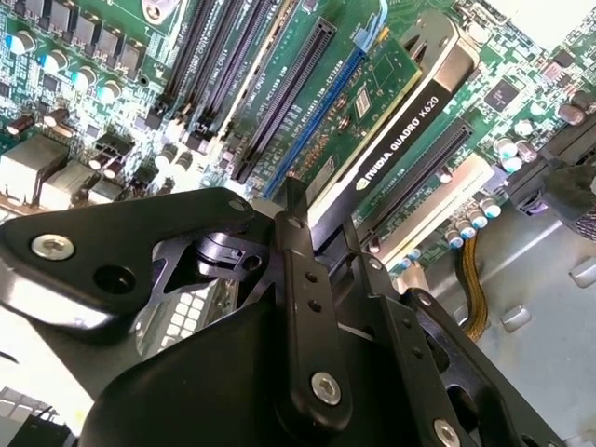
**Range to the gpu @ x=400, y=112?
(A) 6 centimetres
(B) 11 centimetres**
(B) 11 centimetres

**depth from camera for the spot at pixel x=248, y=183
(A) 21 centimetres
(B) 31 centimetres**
(A) 21 centimetres

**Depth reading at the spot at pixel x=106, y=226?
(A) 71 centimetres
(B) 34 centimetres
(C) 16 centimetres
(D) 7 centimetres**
(D) 7 centimetres

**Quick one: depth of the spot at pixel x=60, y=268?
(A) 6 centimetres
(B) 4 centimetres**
(A) 6 centimetres

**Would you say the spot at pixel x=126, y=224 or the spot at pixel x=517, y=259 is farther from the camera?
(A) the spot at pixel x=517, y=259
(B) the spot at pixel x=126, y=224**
(A) the spot at pixel x=517, y=259

